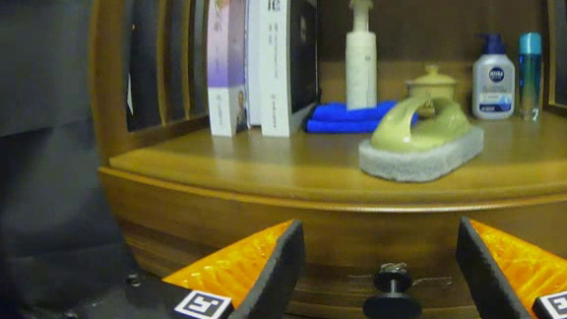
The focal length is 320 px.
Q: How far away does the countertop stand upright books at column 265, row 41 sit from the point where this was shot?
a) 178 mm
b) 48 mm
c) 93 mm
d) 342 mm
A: d
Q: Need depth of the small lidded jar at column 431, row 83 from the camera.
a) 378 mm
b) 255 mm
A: a
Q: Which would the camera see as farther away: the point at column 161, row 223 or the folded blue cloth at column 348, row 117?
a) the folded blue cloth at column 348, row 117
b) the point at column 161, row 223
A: a
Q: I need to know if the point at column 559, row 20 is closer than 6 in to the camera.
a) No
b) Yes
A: a
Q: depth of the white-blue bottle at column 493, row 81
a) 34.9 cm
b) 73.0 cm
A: a
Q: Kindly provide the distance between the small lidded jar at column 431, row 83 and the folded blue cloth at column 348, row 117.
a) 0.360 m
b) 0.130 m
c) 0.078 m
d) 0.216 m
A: b
